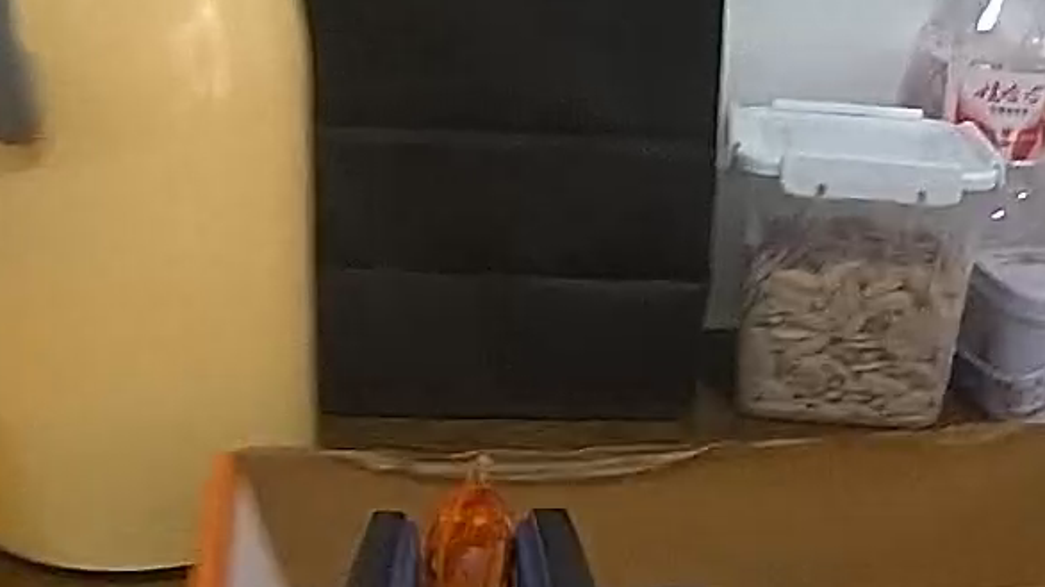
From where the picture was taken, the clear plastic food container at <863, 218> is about 55.0 centimetres away.
